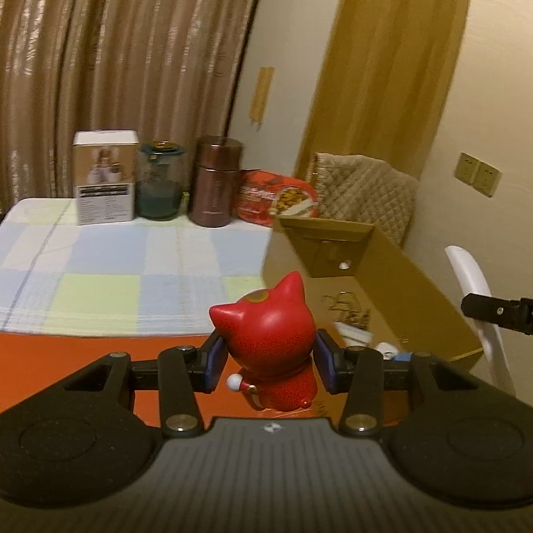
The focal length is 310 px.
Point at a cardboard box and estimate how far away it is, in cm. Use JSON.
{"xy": [103, 156], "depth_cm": 51.9}
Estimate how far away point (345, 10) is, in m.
0.585
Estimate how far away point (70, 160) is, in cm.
119.2
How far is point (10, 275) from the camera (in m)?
0.395
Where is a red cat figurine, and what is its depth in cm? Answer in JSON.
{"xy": [267, 330], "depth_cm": 12.9}
